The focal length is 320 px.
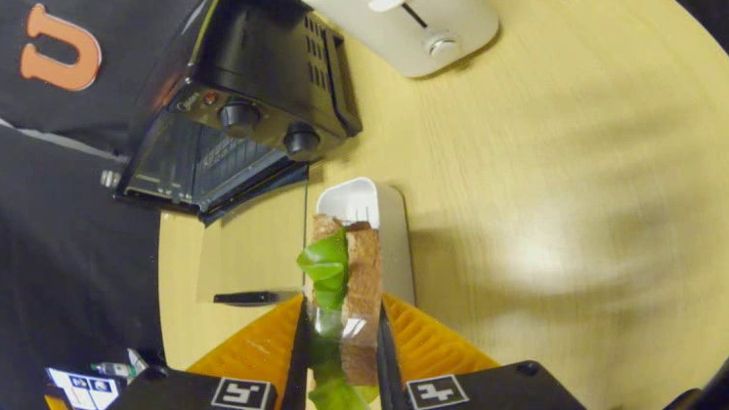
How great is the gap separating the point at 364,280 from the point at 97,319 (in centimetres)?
138.6

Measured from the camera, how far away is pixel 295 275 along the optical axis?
1.136 ft

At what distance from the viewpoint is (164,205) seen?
437 millimetres

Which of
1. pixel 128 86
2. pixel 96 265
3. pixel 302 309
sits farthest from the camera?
pixel 96 265

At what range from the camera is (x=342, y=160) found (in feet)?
1.12

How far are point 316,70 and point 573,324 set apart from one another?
13.93 inches

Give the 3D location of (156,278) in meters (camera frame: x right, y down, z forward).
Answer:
(-0.851, 0.379, 1.075)

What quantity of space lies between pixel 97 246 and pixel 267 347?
1.33m

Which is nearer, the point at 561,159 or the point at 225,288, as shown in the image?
the point at 561,159

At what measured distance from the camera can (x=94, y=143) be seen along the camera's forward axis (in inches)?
26.91

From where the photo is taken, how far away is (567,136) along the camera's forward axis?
19.4cm

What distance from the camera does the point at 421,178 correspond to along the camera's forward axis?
272mm

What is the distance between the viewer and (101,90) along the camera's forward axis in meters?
0.55

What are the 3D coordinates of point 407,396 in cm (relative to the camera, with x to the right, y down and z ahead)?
(1.3, 5.9, 6.9)

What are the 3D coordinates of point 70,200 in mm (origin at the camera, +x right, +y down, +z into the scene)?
(-1146, 22, 829)

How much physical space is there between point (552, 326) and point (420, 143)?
209mm

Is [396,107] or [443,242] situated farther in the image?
[396,107]

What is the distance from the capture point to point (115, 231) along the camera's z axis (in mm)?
991

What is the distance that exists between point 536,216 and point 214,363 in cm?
21.3

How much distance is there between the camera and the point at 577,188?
184mm

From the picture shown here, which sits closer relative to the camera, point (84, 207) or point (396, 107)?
point (396, 107)

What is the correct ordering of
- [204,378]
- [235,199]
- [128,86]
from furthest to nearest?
[128,86] → [235,199] → [204,378]

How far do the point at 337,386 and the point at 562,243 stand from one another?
17.1cm
